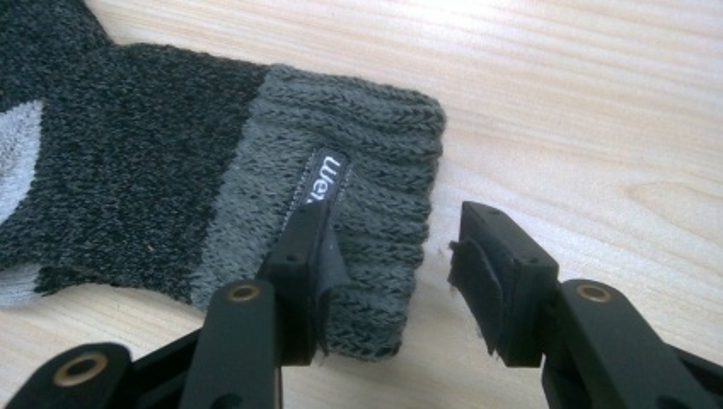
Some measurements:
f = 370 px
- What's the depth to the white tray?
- Not in this picture
